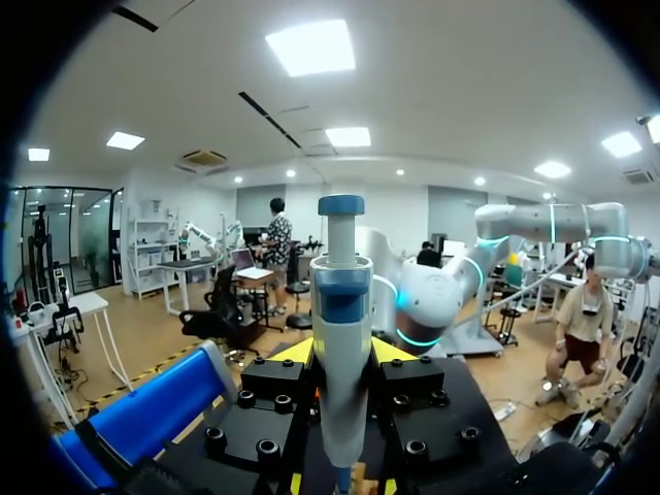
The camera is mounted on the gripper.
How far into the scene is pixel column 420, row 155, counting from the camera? Around 11.0 feet
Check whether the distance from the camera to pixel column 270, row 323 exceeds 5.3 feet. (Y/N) Y
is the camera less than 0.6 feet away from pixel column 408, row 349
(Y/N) N
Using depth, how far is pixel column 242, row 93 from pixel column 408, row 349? Around 8.1 feet
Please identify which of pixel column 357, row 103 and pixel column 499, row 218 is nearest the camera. Pixel column 499, row 218
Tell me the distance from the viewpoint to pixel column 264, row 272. Around 7.1 feet
